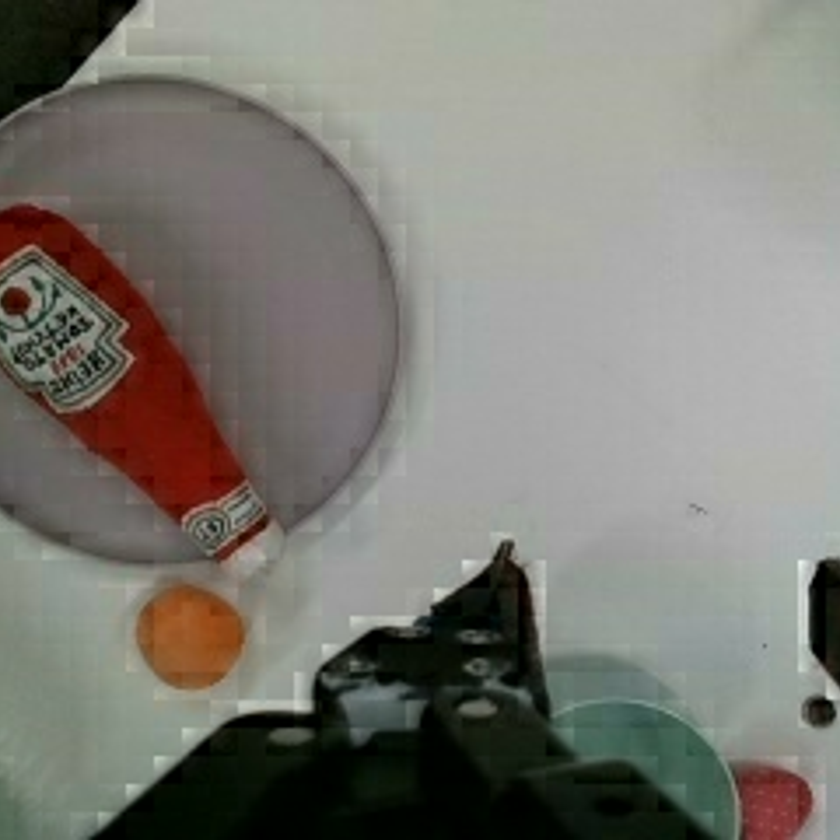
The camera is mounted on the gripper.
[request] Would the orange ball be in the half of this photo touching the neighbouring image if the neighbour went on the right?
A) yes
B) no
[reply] B
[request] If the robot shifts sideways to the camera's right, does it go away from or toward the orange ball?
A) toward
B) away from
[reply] B
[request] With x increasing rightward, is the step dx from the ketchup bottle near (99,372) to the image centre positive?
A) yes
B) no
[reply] A
